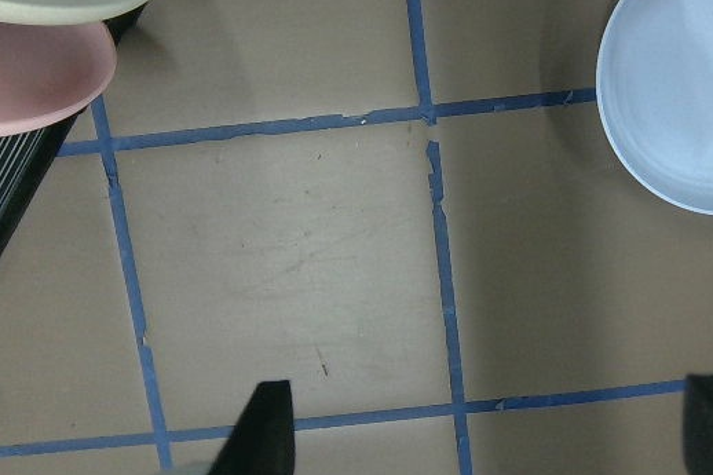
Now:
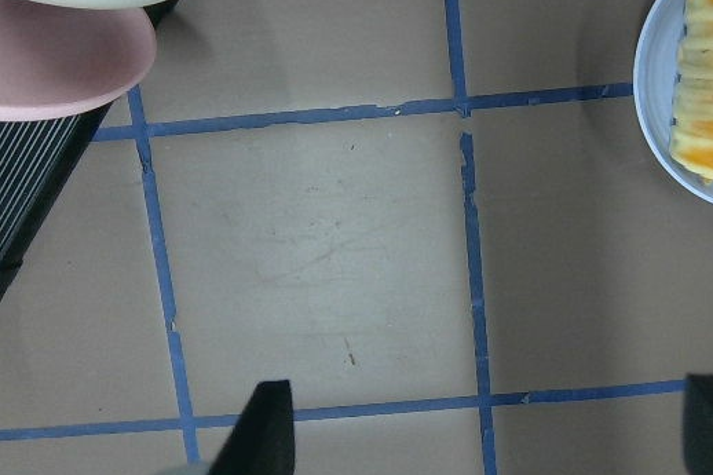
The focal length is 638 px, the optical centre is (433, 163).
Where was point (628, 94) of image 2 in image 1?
[592, 99]
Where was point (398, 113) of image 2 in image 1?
[364, 122]
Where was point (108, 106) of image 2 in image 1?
[72, 120]
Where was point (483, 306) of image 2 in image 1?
[455, 313]
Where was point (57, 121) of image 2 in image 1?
[21, 136]
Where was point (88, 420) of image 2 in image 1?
[61, 437]
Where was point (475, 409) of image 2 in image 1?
[450, 417]
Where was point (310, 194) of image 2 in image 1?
[278, 205]
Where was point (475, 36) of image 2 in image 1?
[439, 44]
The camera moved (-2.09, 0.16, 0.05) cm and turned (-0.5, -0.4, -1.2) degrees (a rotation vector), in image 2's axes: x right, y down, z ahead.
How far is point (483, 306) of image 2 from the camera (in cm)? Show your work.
Match in image 1: (455, 313)
Lens distortion: small
Corrected for the turn = (455, 313) rotated by (0.5, 0.4, 1.2) degrees = (456, 308)
Parallax in x = 456 - 483 = -27 px
Pixels from centre = 456 - 433 = 23 px
Depth = (focal length * move right - pixels from centre * move ahead) / parallax = (638 * (-2.09) - 23 * 0.05) / (-27) = (-1333.42 - 1.15) / (-27) = -1334.57 / (-27) = 49.4 cm
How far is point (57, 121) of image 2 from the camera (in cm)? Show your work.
Match in image 1: (21, 136)
Lens distortion: small
Corrected for the turn = (21, 136) rotated by (0.5, 0.4, 1.2) degrees = (28, 122)
Parallax in x = 28 - 57 = -29 px
Pixels from centre = 28 - 433 = -405 px
Depth = (focal length * move right - pixels from centre * move ahead) / parallax = (638 * (-2.09) - (-405) * 0.05) / (-29) = (-1333.42 - (-20.25)) / (-29) = -1313.17 / (-29) = 45.3 cm
